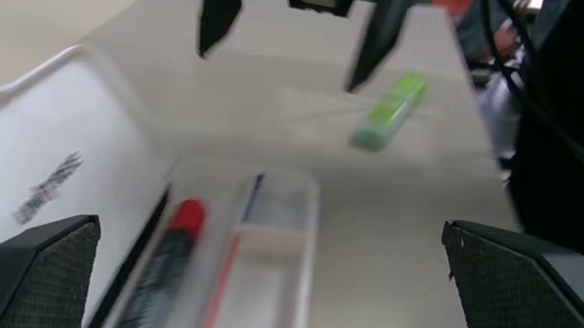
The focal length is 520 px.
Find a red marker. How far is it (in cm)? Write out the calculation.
Pixel: (149, 298)
Edges: (133, 293), (170, 309)
Size in the image = √((170 - 133)² + (309 - 293)²) = 40 px
Physical size ≈ 1.8 cm
Distance = focal length · physical size / size in the image = 520 · 1.8 / 40 = 23.4 cm
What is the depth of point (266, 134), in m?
0.362
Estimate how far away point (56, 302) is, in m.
0.080
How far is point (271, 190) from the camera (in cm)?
30.4
